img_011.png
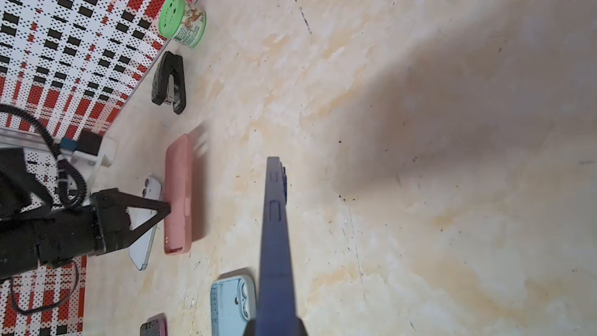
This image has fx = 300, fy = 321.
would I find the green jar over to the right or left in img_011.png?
left

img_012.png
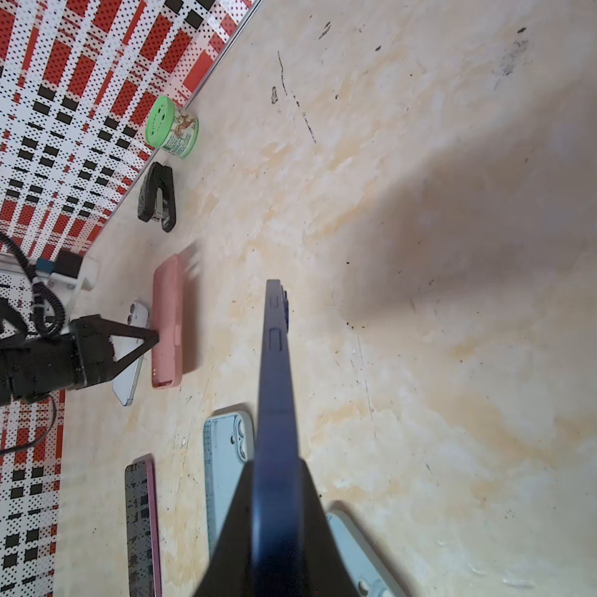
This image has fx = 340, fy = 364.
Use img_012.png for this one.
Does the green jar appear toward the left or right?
left

